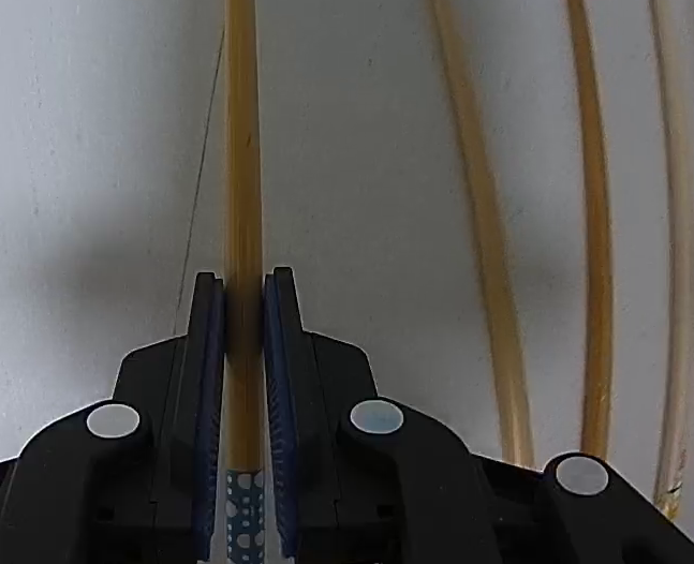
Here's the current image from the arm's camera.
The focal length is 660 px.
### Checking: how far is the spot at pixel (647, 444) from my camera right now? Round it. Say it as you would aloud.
eighteen centimetres

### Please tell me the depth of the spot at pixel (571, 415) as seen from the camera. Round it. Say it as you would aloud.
eighteen centimetres

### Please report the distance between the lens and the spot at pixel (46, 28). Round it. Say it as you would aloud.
sixteen centimetres

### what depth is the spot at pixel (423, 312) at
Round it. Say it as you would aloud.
seventeen centimetres

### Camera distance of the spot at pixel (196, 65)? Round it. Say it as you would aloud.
seventeen centimetres

